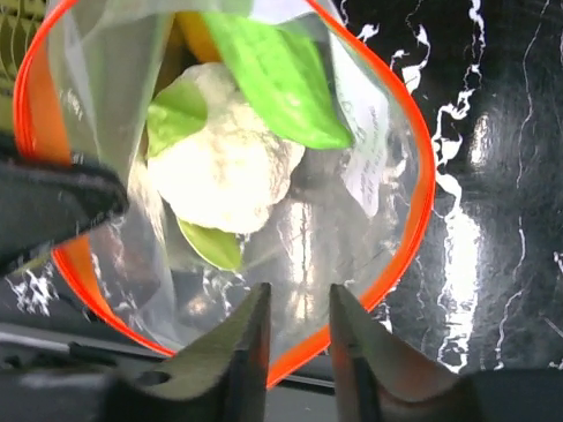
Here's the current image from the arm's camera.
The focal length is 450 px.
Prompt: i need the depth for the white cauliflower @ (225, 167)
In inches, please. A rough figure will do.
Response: That's 11 in.

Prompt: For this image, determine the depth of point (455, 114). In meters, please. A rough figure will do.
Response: The camera is 0.34 m from point (455, 114).

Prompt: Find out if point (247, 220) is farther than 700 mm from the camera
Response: no

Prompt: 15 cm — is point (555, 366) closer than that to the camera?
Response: no

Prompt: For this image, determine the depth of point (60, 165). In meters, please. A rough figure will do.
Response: That's 0.13 m.

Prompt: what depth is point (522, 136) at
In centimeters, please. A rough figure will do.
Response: It's about 33 cm away.

